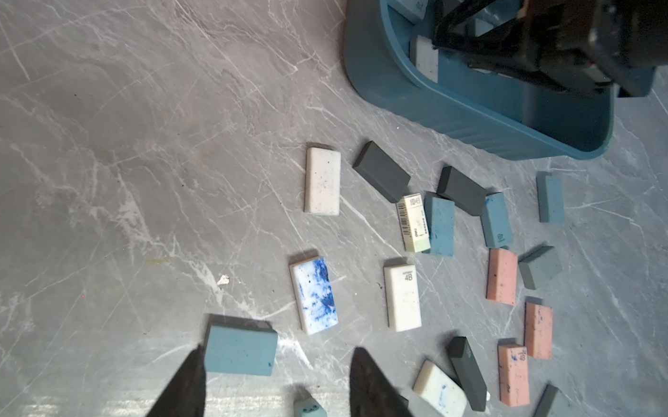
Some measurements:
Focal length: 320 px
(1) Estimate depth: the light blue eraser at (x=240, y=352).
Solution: about 19.5 centimetres
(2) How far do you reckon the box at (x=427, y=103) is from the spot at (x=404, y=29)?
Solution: about 9.7 centimetres
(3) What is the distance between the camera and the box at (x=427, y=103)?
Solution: about 23.1 centimetres
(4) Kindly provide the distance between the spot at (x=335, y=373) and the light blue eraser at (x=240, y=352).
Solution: about 7.6 centimetres
